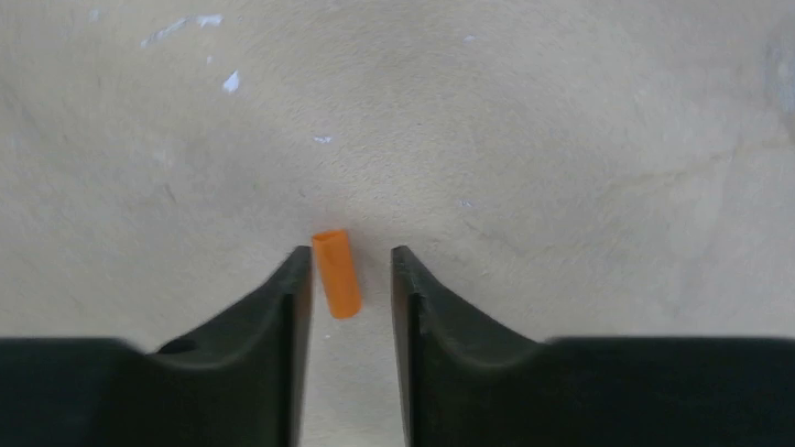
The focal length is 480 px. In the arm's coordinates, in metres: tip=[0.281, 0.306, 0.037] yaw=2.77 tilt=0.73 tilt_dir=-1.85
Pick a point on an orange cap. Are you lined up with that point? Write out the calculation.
Orange cap: at (329, 242)
Going straight down, the gripper lands at: (358, 237)
Error right in the picture ~ -0.009 m
Error up in the picture ~ -0.001 m
Picture right, in the arm's axes = (cos(yaw), sin(yaw)) = (cos(2.77), sin(2.77)) = (-0.932, 0.363)
Picture up, in the arm's axes = (-sin(yaw), cos(yaw)) = (-0.363, -0.932)
Move = error right * picture right + error up * picture up = -0.009 * (-0.932, 0.363) + (-0.001) * (-0.363, -0.932) = (0.009, -0.002) m
Goal = tip + move = (0.281, 0.306) + (0.009, -0.002) = (0.290, 0.304) m
Length of the move = sqrt(0.009**2 + (-0.002)**2) = 0.009 m
Lined up (within 0.02 m)? 0.009 < 0.02, so yes
